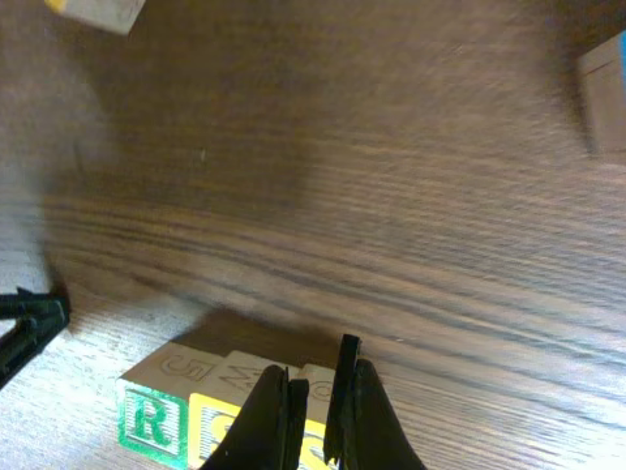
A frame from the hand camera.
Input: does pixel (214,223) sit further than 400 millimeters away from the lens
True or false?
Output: false
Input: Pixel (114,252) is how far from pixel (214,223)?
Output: 51 millimeters
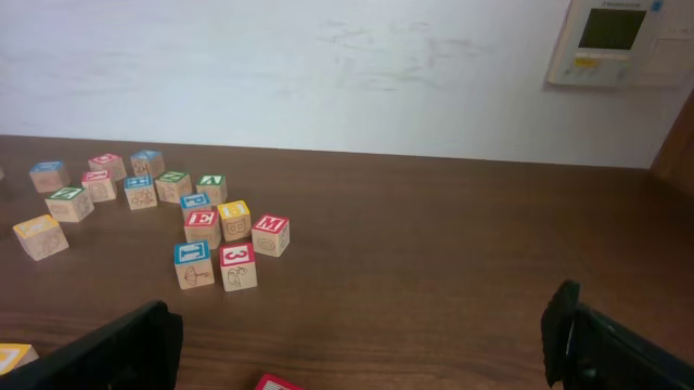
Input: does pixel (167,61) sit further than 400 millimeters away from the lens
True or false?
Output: true
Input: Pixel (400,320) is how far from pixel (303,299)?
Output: 89 millimeters
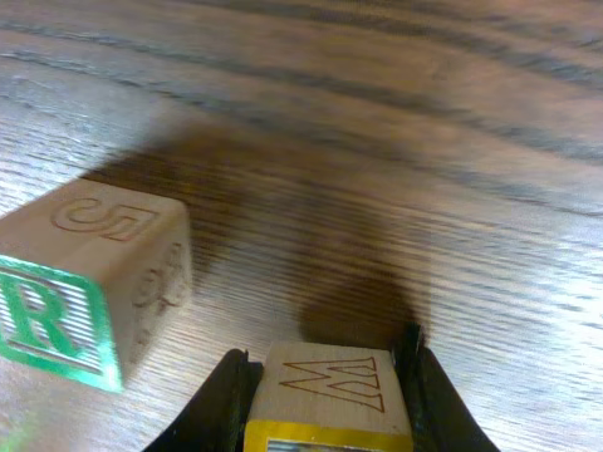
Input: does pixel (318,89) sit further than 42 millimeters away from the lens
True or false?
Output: true
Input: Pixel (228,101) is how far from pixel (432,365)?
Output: 65 millimeters
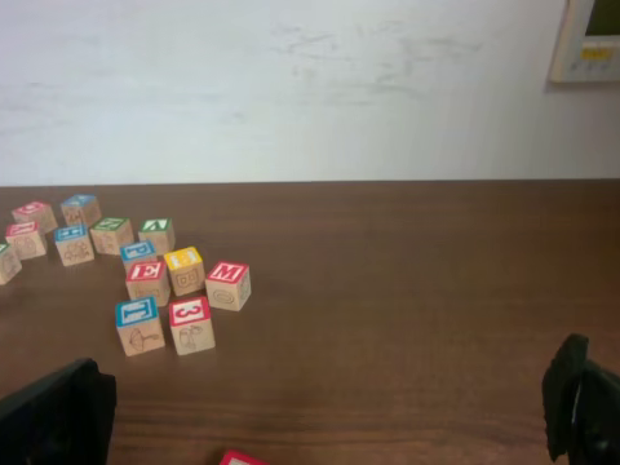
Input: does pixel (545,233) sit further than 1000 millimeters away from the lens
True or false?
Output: false
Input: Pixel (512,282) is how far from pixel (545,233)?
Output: 123 millimeters
